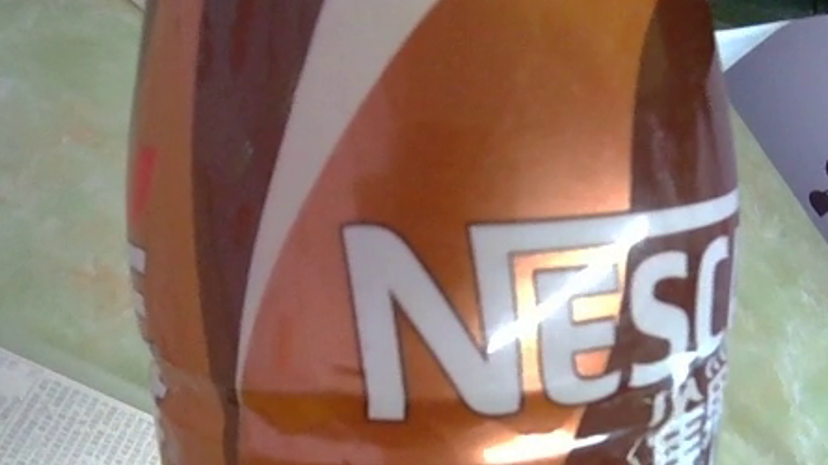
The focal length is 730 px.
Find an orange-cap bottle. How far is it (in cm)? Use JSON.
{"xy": [432, 185], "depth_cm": 5.2}
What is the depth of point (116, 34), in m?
0.344
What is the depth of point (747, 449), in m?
0.460
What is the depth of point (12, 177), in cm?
29.5
